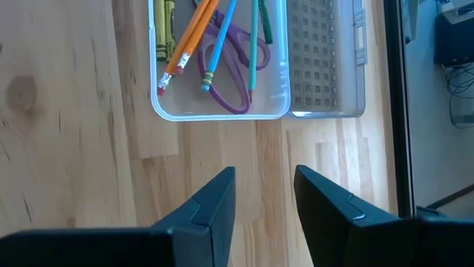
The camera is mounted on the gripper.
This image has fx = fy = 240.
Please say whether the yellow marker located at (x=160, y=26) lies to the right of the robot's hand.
no
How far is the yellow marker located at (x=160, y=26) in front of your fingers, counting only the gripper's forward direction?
About 13.7 centimeters along the axis.
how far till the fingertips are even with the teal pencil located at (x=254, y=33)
About 17.6 centimeters along the axis.
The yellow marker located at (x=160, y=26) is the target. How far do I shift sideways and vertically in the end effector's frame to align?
Move 8.1 centimeters left and 7.1 centimeters up.
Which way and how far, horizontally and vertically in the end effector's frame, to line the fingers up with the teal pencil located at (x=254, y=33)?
It's 0.5 centimeters right and 6.6 centimeters up.
